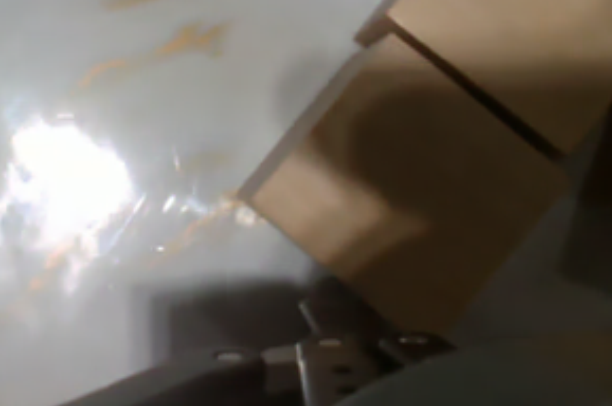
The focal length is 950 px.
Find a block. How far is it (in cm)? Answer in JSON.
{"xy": [401, 185], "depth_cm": 20.7}
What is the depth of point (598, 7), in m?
0.207
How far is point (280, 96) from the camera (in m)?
0.256
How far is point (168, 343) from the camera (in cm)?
25.4
